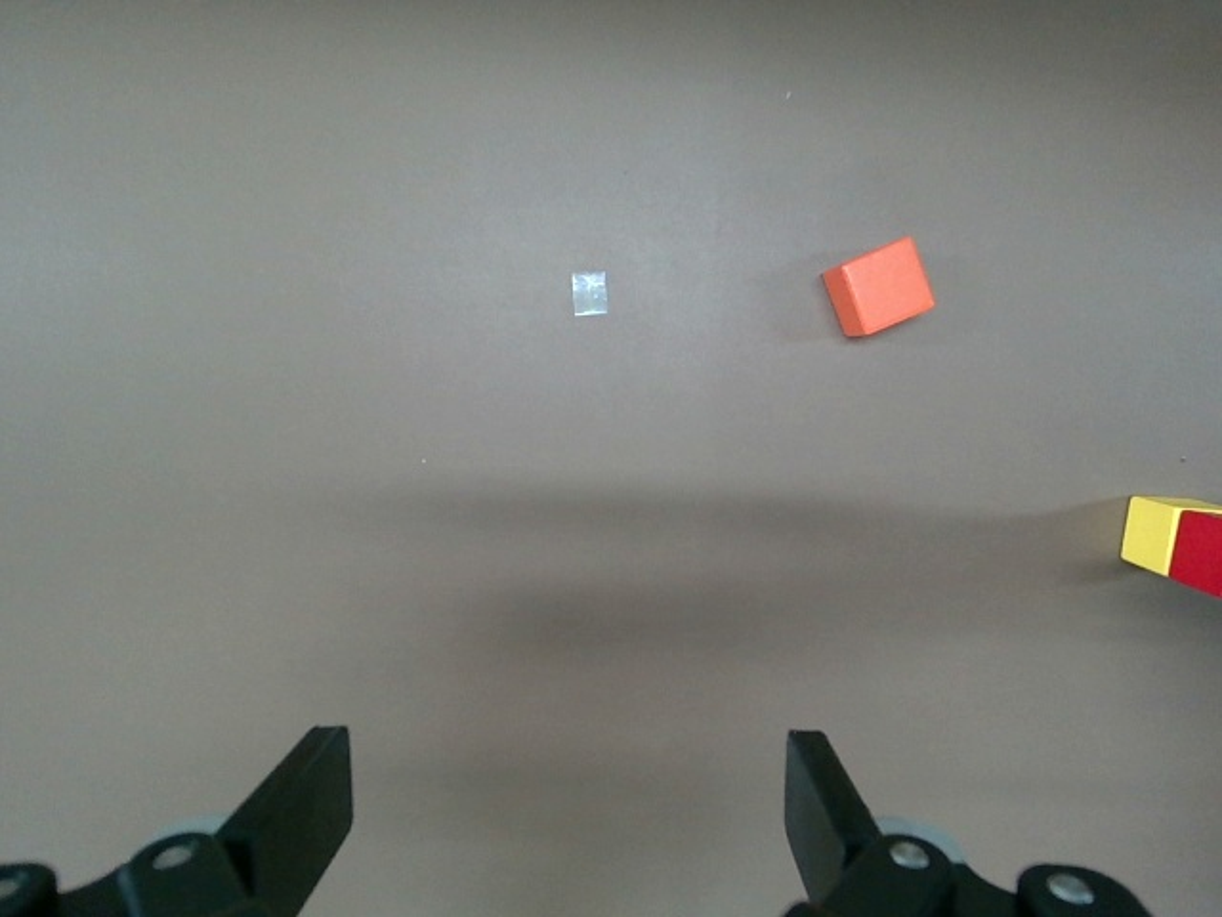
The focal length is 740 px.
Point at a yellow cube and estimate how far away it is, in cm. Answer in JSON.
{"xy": [1152, 524], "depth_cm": 52.3}
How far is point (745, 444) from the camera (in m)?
0.54
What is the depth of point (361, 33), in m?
0.50
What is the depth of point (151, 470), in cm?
54.8
